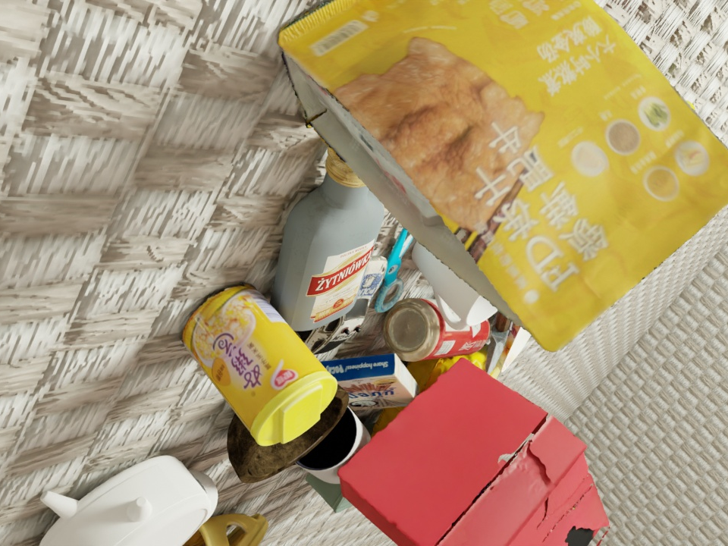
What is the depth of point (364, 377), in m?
0.749
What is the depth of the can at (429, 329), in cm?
79.4
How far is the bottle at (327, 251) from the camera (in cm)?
50.5
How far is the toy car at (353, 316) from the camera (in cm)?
61.3
